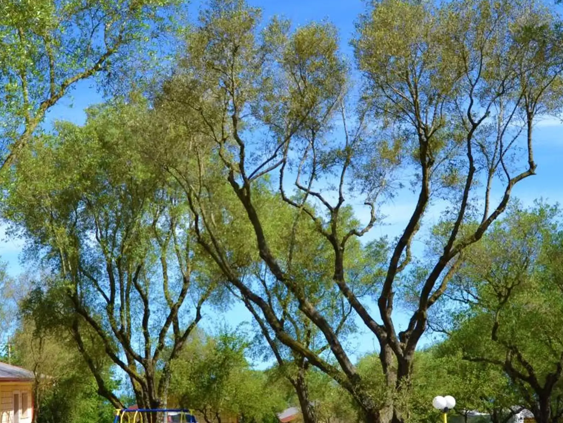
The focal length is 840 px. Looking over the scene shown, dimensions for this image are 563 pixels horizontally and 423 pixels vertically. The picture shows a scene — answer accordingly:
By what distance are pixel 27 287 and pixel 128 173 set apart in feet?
67.1

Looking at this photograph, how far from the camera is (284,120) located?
57.3ft

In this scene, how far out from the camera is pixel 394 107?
1720 cm

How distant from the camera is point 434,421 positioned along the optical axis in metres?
36.7

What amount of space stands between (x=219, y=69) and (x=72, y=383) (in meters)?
20.8

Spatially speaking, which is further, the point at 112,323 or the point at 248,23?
the point at 112,323

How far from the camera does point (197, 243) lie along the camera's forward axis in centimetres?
2464

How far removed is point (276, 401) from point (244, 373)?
2909mm

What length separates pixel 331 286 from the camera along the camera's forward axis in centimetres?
2973

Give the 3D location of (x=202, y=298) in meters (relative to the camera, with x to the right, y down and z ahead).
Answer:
(-2.44, 2.71, 25.89)

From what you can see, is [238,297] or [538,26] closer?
[538,26]

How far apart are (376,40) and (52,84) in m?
6.30

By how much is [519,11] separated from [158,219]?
11.9 metres

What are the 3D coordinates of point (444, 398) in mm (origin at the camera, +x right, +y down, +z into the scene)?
(3339, 3847, 17493)

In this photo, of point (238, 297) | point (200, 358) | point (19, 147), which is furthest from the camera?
point (200, 358)

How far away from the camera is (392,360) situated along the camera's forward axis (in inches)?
679

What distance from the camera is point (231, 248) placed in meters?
24.3

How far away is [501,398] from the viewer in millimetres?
33119

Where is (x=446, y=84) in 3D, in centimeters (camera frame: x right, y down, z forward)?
(320, -245, 1674)

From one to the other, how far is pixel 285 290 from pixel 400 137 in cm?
1099

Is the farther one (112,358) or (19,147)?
(112,358)

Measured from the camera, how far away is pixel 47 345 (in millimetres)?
38769

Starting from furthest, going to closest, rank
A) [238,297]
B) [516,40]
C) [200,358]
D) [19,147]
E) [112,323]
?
[200,358]
[238,297]
[112,323]
[516,40]
[19,147]
